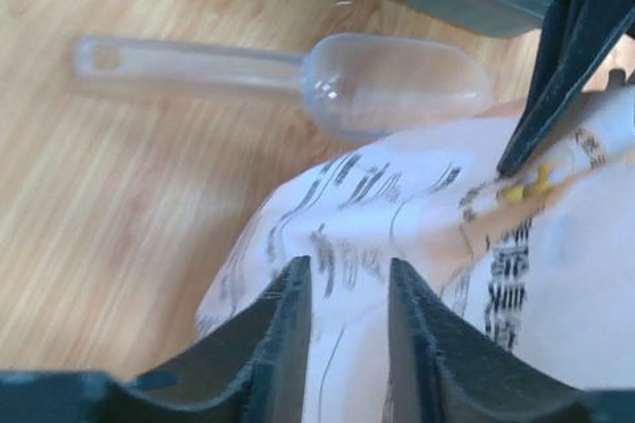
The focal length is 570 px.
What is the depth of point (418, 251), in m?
0.200
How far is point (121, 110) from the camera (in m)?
0.294
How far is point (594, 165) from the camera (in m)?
0.177
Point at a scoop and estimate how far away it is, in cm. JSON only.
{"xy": [377, 85], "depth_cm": 36.7}
